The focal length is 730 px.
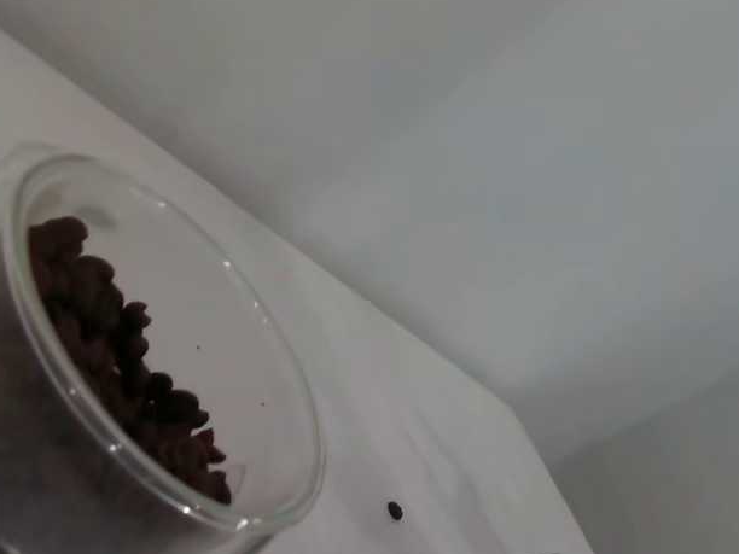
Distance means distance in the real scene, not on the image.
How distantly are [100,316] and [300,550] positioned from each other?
176 millimetres

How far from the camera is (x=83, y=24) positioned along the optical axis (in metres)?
0.360

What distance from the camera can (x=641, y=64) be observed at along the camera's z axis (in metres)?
0.526

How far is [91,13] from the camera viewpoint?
0.358 metres

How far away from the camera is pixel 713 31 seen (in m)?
0.526

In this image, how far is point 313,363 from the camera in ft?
1.405

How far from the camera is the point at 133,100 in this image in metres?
0.401

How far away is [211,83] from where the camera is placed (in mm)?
411

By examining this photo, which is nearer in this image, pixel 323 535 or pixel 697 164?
pixel 323 535

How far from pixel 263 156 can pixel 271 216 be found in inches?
2.21

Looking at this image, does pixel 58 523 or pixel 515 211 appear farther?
pixel 515 211

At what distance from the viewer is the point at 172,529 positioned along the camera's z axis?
0.125 metres

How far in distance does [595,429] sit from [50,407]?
42.27 inches

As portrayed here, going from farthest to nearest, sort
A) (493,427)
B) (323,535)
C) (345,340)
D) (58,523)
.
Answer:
(493,427) > (345,340) > (323,535) > (58,523)

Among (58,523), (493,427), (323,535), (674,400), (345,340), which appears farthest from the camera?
(674,400)

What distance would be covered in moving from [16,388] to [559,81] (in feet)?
1.505

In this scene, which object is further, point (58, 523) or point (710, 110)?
point (710, 110)

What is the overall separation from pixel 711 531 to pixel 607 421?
0.642ft

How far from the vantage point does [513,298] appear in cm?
71.6

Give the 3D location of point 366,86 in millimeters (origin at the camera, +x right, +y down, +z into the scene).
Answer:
(-2, -116, 450)

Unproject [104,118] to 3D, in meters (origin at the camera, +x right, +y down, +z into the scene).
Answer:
(-0.135, -0.081, 0.377)

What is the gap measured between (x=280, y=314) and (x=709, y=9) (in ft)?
1.170

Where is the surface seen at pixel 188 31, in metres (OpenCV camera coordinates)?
(-0.093, -0.126, 0.383)
